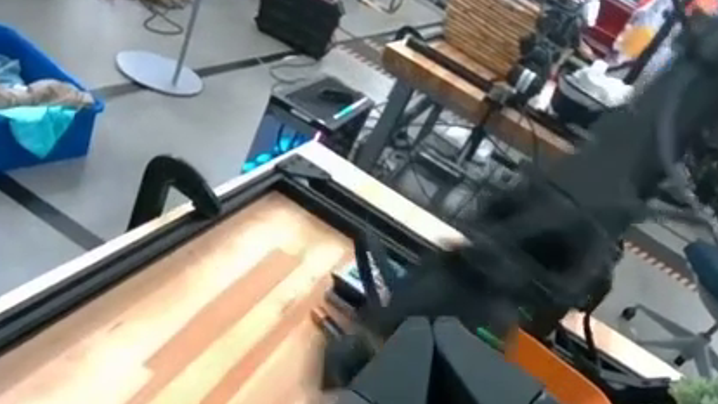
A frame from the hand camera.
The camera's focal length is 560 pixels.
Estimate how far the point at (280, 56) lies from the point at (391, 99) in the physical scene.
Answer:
About 2.22m.
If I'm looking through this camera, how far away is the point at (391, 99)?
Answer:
1.83m from the camera.
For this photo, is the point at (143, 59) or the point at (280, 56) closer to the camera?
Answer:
The point at (143, 59) is closest.
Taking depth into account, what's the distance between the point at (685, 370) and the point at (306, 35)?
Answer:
Just about 3.10m.
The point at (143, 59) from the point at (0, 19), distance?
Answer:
About 0.61m.
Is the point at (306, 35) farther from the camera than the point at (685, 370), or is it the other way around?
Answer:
The point at (306, 35) is the farther one.
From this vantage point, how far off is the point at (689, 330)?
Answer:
2.85m from the camera.
